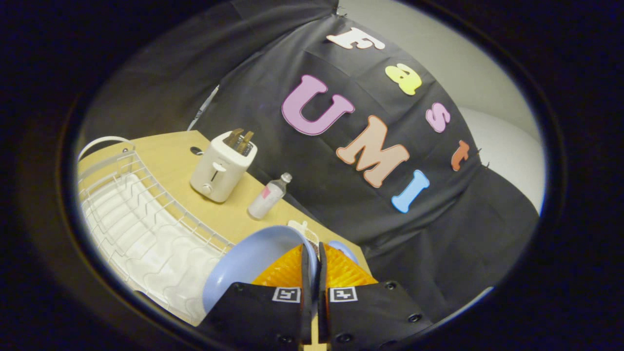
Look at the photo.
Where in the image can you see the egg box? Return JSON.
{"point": null}
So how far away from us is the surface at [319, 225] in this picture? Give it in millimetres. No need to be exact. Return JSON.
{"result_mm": 747}
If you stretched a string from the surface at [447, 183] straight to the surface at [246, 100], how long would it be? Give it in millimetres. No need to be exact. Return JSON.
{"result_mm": 1420}
